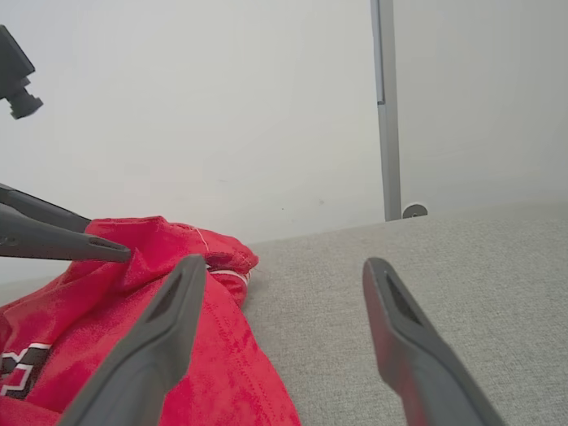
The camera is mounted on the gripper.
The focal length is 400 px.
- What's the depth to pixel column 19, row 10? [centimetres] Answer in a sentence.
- The camera's distance to pixel column 19, row 10 comes out to 49.2 cm.
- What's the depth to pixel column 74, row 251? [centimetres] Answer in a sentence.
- The camera's distance to pixel column 74, row 251 comes out to 27.2 cm.
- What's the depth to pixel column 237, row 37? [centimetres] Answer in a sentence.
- The camera's distance to pixel column 237, row 37 comes out to 52.7 cm.
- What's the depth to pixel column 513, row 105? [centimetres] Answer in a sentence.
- The camera's distance to pixel column 513, row 105 comes out to 62.3 cm.
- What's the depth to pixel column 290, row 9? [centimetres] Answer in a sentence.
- The camera's distance to pixel column 290, row 9 comes out to 51.8 cm.
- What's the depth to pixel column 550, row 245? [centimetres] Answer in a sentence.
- The camera's distance to pixel column 550, row 245 comes out to 36.0 cm.
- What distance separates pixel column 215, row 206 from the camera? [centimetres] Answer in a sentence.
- The camera's distance to pixel column 215, row 206 comes out to 63.1 cm.
